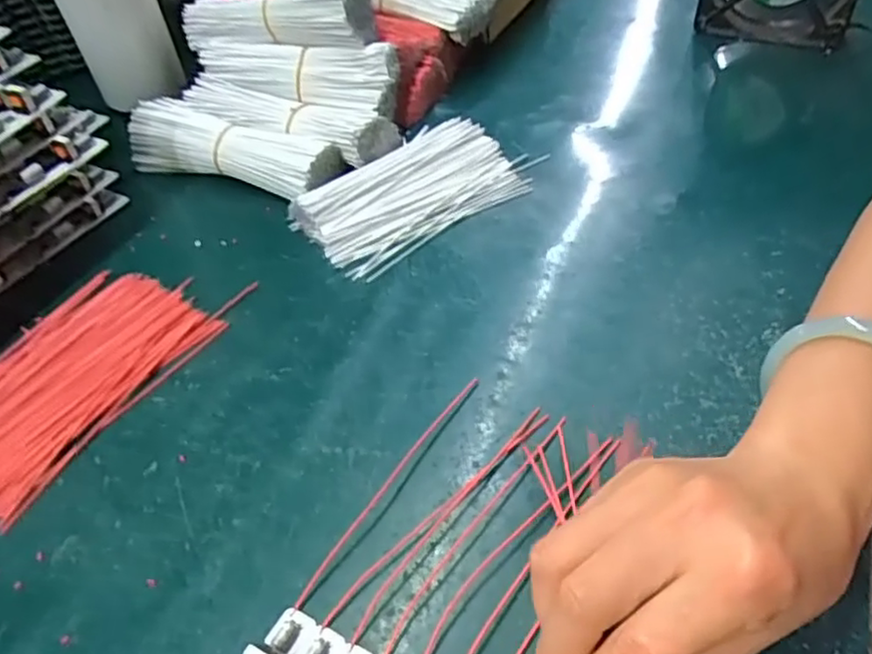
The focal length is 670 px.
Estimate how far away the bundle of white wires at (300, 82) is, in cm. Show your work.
Opposite edges: (200, 50), (397, 85)
Physical size ~ 14.2 cm
Size in the image = sqrt((397 - 200)**2 + (85 - 50)**2) = 200 px
Depth = focal length * physical size / size in the image = 670 * 14.2 / 200 = 47.6 cm
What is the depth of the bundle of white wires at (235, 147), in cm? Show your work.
Opposite edges: (127, 128), (343, 170)
Physical size ~ 15.1 cm
Size in the image = sqrt((343 - 127)**2 + (170 - 128)**2) = 220 px
Depth = focal length * physical size / size in the image = 670 * 15.1 / 220 = 46.0 cm
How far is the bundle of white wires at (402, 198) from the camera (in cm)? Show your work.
Opposite edges: (335, 266), (545, 156)
Physical size ~ 15.8 cm
Size in the image = sqrt((545 - 335)**2 + (266 - 156)**2) = 237 px
Depth = focal length * physical size / size in the image = 670 * 15.8 / 237 = 44.7 cm
